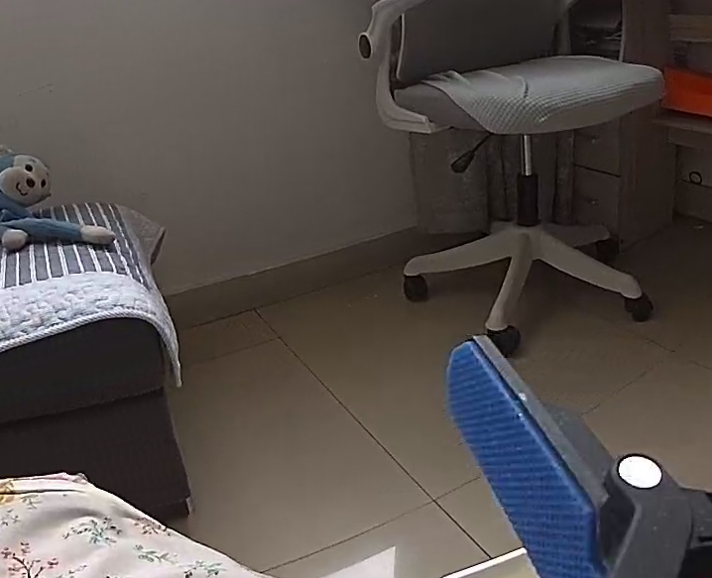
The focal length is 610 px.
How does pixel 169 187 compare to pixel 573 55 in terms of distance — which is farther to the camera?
pixel 573 55

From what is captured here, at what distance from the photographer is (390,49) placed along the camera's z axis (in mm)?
1208

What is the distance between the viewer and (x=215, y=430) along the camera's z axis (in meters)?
1.031

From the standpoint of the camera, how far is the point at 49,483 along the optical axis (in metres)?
0.523

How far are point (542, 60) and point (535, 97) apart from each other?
43.8 centimetres

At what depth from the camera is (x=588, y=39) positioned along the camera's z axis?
4.584 feet

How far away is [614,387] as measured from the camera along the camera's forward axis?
1.025m

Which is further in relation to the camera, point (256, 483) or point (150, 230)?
point (150, 230)

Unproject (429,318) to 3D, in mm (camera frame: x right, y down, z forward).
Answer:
(161, 67, 1328)

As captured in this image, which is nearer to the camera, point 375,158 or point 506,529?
point 506,529

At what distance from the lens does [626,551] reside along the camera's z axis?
0.232 feet

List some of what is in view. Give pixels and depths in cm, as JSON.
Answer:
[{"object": "grey office chair", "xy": [502, 91], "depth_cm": 97.1}]

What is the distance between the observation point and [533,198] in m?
1.299

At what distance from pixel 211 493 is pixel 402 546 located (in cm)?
30.1

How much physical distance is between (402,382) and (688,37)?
114.4cm

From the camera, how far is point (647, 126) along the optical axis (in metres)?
1.424

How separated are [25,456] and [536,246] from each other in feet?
3.470

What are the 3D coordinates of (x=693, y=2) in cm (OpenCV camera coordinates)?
(93.5, -66.5, 130.5)
